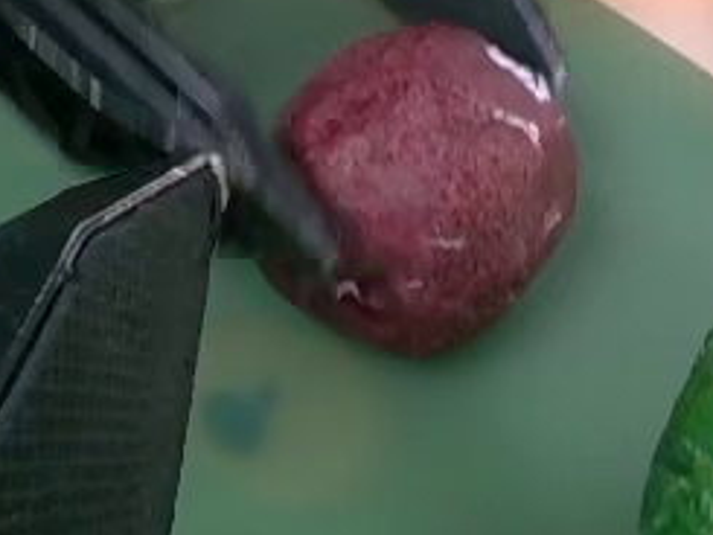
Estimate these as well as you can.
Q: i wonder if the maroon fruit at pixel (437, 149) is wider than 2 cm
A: Yes
